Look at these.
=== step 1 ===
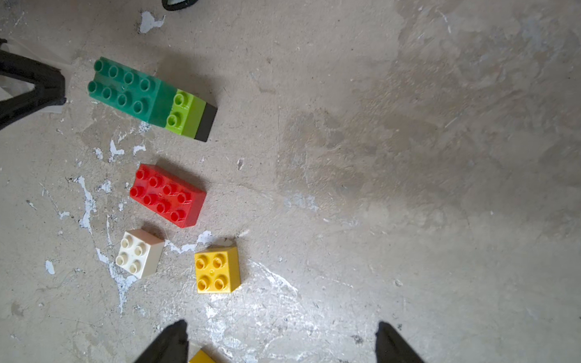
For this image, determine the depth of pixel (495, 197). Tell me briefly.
Approximately 19.8 cm.
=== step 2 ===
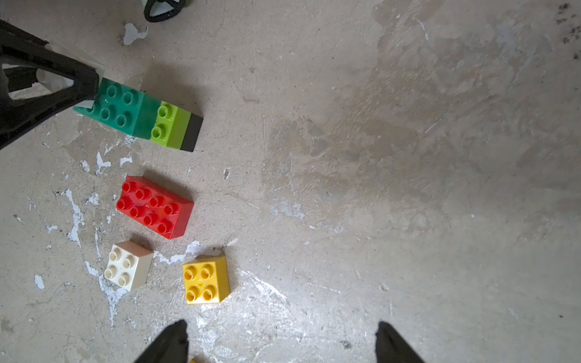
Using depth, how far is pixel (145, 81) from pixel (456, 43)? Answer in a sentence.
That's roughly 26.9 cm.
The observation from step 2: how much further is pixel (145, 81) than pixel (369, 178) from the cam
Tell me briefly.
Roughly 4.9 cm.
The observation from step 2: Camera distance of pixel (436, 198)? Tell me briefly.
Approximately 20.7 cm.
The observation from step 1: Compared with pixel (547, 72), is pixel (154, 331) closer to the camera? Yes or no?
no
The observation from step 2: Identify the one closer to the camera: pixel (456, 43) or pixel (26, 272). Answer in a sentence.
The nearer one is pixel (456, 43).
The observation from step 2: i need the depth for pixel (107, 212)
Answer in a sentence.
The depth is 27.5 cm.
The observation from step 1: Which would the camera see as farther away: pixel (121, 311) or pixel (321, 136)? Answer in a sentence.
Pixel (121, 311) lies farther out.
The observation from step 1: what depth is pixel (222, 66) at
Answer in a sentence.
The camera is 25.1 cm from pixel (222, 66).
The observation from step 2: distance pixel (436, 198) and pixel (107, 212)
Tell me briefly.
Roughly 30.1 cm.
